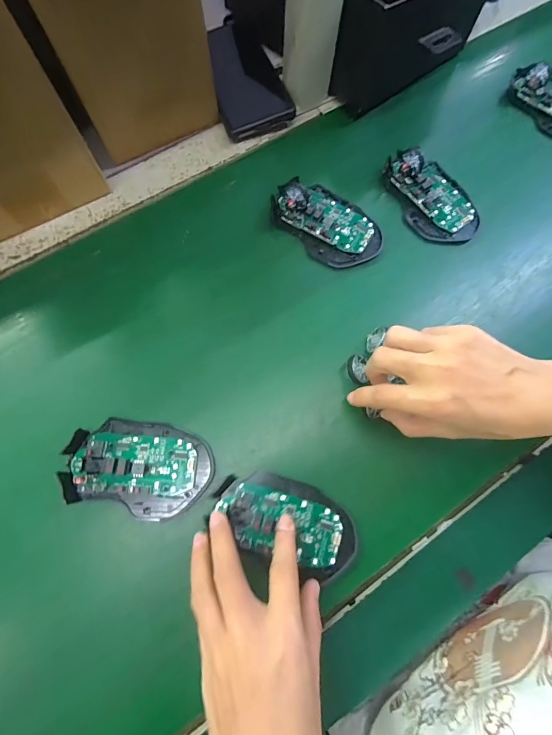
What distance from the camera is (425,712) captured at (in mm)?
223

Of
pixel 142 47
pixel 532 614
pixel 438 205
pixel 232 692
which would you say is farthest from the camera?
pixel 438 205

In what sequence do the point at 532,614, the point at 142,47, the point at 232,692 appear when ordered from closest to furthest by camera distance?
the point at 232,692
the point at 532,614
the point at 142,47

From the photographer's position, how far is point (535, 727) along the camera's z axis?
0.18 metres

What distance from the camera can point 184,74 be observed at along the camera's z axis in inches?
13.43

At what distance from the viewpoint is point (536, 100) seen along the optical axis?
416 mm

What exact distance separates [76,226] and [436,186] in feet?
1.23

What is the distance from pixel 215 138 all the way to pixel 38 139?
0.17 metres

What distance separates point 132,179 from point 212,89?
0.409 ft

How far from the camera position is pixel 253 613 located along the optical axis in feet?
0.70

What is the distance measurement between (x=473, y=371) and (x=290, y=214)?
0.23m

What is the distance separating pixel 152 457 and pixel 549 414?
287mm

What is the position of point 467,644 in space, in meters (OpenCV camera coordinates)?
(0.137, 0.199, 0.253)

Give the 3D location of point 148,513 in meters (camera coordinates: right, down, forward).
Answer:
(-0.103, 0.118, 0.285)

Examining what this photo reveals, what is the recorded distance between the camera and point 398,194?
374mm

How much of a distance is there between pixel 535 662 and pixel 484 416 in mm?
139

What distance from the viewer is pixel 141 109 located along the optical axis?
0.35 meters

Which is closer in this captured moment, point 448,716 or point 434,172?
point 448,716

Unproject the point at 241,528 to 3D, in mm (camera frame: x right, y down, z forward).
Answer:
(-28, 128, 281)

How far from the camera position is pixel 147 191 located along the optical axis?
1.211 ft

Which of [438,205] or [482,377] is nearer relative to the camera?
[482,377]

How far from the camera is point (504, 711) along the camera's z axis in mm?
189
